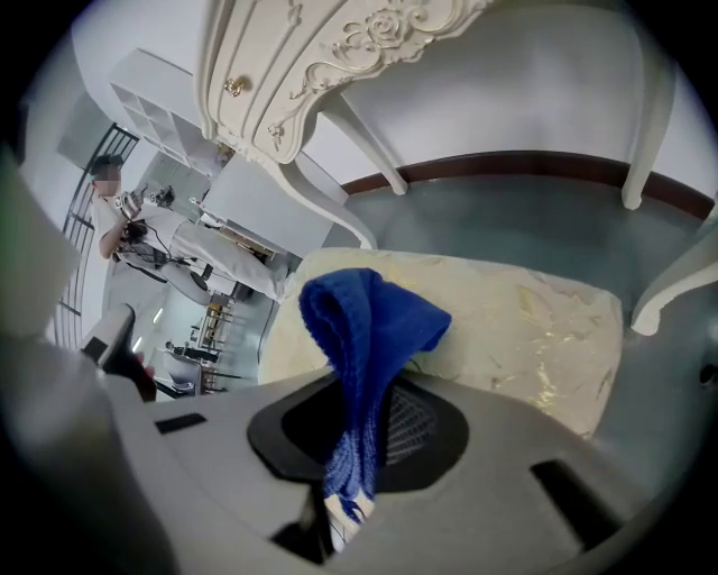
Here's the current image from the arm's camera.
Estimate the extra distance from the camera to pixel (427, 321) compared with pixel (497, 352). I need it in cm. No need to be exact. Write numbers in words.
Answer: Three centimetres
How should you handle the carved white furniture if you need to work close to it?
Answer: Move slowly and avoid bumping or scraping its raised carvings.
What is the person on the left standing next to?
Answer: A black railing
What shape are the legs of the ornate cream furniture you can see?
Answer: Curved and tapering
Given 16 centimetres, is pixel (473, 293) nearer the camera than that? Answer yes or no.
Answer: Yes
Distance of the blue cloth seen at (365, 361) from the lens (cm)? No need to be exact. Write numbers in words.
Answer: Eight centimetres
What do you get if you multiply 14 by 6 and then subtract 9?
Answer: Multiplying 14 by 6 gives 84, and subtracting 9 leaves 75.
